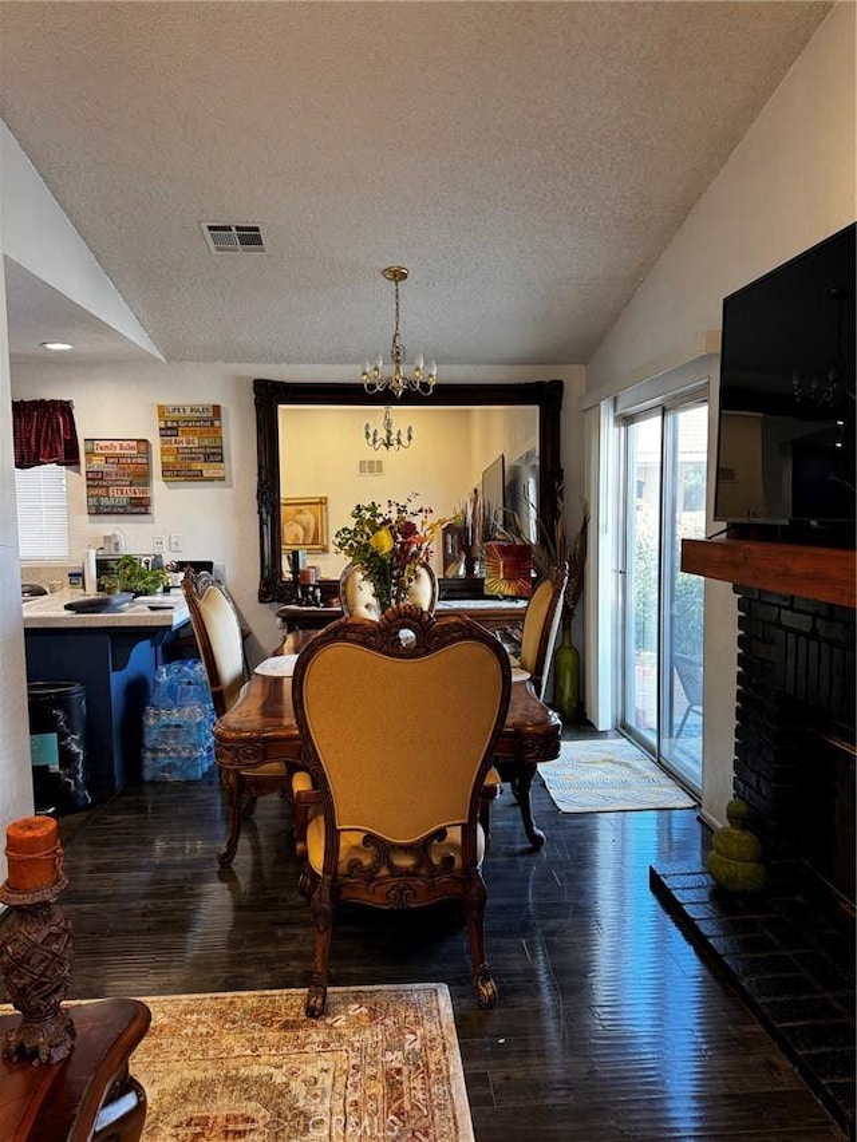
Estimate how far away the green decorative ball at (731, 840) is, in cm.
241.6
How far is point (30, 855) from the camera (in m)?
1.047
